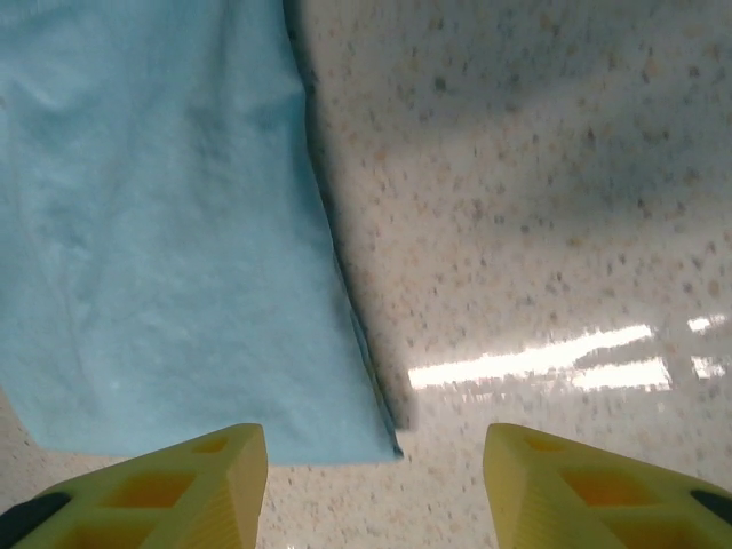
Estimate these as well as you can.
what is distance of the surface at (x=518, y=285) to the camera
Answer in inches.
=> 5.3
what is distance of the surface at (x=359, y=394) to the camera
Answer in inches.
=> 6.4
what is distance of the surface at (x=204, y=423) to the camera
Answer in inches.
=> 7.4
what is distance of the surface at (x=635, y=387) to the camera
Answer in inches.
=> 5.2
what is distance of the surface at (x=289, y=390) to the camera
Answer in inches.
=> 6.7
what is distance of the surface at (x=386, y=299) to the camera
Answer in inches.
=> 6.1
